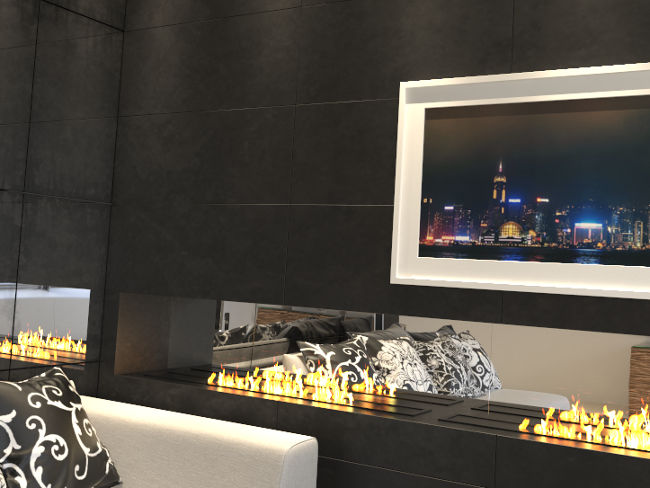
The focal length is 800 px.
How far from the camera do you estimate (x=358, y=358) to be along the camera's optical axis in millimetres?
3646

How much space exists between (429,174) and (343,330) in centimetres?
95

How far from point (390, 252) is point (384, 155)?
391 millimetres

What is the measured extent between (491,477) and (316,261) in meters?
1.10

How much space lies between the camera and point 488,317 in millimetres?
2944

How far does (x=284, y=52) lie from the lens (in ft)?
11.5

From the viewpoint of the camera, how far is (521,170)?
2899 mm

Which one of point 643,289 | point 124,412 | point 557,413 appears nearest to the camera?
point 643,289

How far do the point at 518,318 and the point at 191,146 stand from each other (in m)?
1.74

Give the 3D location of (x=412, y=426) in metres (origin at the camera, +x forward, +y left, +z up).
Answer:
(3.08, -0.34, -0.70)

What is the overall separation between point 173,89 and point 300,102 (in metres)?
0.75

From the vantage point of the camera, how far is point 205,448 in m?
3.09

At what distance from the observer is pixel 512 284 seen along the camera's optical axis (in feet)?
9.44

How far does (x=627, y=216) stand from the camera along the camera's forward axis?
270 centimetres

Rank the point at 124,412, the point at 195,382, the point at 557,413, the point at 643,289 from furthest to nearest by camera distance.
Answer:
the point at 195,382, the point at 124,412, the point at 557,413, the point at 643,289

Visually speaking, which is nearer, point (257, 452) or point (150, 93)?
point (257, 452)

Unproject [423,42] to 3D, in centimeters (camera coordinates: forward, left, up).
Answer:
(314, -39, 80)

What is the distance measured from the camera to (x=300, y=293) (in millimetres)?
3383

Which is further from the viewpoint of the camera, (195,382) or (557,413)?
(195,382)

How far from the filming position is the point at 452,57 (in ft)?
10.1

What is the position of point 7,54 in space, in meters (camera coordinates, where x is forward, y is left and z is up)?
(3.46, 1.37, 0.82)

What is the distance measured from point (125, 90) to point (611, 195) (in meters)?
2.44

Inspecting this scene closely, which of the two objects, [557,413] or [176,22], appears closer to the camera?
[557,413]
